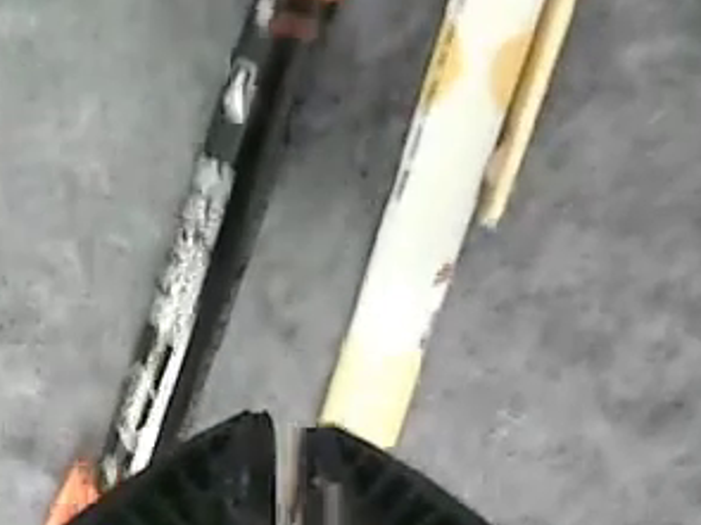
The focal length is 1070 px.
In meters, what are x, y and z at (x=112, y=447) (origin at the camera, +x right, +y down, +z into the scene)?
(-0.034, 0.027, 0.156)

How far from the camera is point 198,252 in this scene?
0.469 ft

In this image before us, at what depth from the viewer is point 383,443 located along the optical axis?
15.1 centimetres

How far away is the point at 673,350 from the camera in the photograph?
0.15 metres

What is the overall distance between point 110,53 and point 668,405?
0.09m

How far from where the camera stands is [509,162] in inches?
5.42

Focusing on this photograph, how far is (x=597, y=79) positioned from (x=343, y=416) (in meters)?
0.06

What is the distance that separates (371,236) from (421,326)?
1.4 centimetres

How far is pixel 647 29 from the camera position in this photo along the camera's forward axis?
13.1cm

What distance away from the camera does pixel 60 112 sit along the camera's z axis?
0.454 ft

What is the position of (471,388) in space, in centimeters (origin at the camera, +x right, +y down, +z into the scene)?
(1.7, 1.8, 15.1)

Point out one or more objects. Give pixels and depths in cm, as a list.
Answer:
- orange-capped pen [238, 160]: 13.8 cm
- cream pen [452, 181]: 13.7 cm

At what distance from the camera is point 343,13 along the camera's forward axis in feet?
0.43

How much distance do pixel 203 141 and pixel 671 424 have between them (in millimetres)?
76

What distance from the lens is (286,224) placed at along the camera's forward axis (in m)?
0.14
